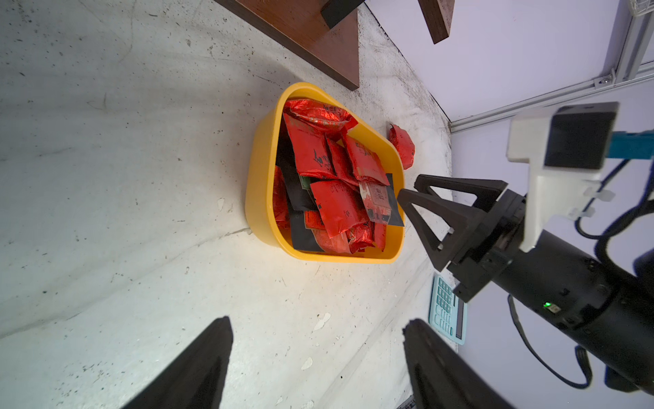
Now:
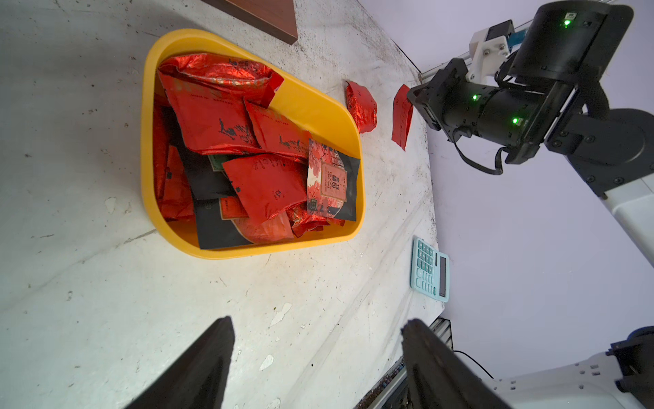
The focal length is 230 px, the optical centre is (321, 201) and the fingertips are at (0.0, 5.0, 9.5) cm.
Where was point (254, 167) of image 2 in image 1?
[331, 189]
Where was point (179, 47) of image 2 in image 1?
[294, 94]
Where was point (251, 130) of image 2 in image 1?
[331, 160]
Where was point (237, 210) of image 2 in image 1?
[315, 222]
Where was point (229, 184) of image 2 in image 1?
[312, 200]
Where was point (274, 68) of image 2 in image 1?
[351, 113]
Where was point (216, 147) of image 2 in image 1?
[310, 171]
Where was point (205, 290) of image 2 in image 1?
[271, 287]
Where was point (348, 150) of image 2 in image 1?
[393, 184]
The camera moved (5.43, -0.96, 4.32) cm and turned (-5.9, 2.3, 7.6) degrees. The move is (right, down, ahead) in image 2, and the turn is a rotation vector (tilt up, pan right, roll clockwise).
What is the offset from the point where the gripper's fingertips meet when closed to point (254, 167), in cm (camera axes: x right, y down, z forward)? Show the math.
In image 1: (331, 189)
Lens distortion: small
Corrected for the turn = (331, 189) rotated by (5.9, -2.3, -7.6) degrees = (319, 165)
Disparity in x = 319 − 254 = 65 px
Pixels from centre = 319 − 321 = -2 px
Depth = (focal length × move right − pixels from centre × move ahead) ÷ disparity = (230 × 5.43 − (-2) × 4.32) ÷ 65 = (1248.9 − (-8.64)) ÷ 65 = 1257.54 ÷ 65 = 19.3 cm
Right of the camera ≈ -5.7 cm
Down from the camera ≈ -2.7 cm
From the fingertips = (right, down, depth) − fingertips = (-5.7, -2.7, 19.3) − (0.0, 5.0, 9.5) = (-5.7, -7.7, 9.8) cm
Would the fingertips close on that exact spot? no
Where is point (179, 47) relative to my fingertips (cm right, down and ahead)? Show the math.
In image 1: (294, 94)
Lens distortion: small
Corrected for the turn = (294, 94) rotated by (5.9, -2.3, -7.6) degrees = (266, 68)
Disparity in x = 266 − 179 = 87 px
Pixels from centre = 266 − 321 = -55 px
Depth = (focal length × move right − pixels from centre × move ahead) ÷ disparity = (230 × 5.43 − (-55) × 4.32) ÷ 87 = (1248.9 − (-237.6)) ÷ 87 = 1486.5 ÷ 87 = 17.1 cm
Right of the camera ≈ -10.5 cm
Down from the camera ≈ -10.8 cm
From the fingertips = (right, down, depth) − fingertips = (-10.5, -10.8, 17.1) − (0.0, 5.0, 9.5) = (-10.5, -15.8, 7.6) cm
Would the fingertips close on that exact spot? no
